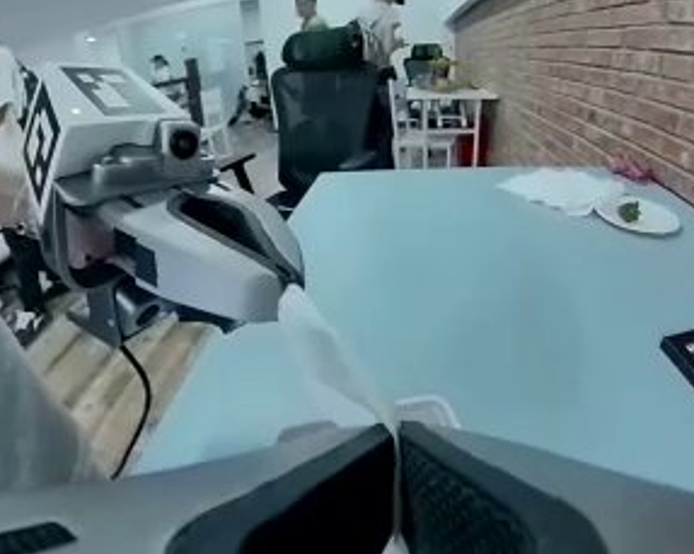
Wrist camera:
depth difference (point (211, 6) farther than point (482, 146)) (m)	1.768
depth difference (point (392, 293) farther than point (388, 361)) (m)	0.092
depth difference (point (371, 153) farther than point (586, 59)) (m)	0.439
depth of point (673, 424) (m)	0.225
